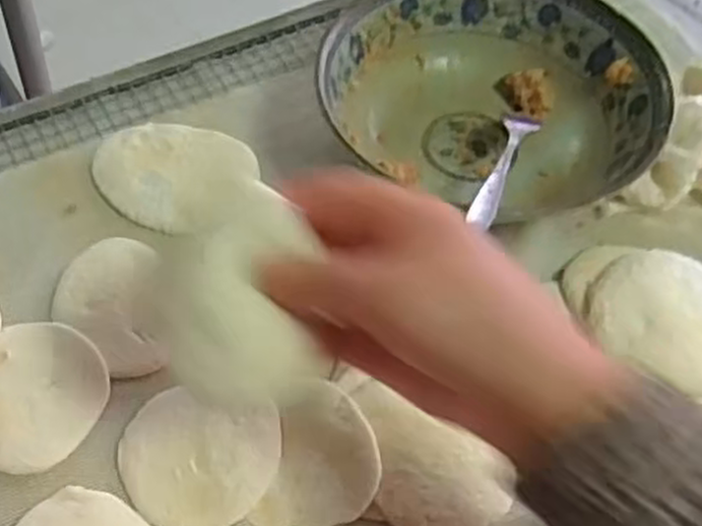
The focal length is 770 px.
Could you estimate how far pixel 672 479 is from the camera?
0.250 meters

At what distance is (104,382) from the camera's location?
40.9 centimetres

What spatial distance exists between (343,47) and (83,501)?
1.064 ft

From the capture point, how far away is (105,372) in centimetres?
41.2

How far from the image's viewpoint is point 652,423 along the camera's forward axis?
25.7 cm

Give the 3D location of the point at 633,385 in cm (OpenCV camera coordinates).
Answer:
(8.4, 4.0, 26.1)

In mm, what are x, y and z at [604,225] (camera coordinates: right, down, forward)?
(146, -18, 522)

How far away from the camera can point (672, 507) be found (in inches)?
9.73

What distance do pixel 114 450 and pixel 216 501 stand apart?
64 millimetres

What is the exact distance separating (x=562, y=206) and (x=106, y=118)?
30.6 cm

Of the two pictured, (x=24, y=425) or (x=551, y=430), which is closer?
(x=551, y=430)

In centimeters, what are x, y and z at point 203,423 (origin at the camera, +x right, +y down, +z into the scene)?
(-7.8, 8.5, 39.6)

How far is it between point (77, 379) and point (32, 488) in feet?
0.218

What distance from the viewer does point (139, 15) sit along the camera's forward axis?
2.602 m

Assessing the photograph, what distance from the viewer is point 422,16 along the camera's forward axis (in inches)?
22.21

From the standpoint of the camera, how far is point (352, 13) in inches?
20.69

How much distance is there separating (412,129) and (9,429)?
328mm

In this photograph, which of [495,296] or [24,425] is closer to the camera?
[495,296]

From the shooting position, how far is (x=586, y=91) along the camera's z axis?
55.4cm

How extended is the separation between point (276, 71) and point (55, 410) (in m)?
0.307
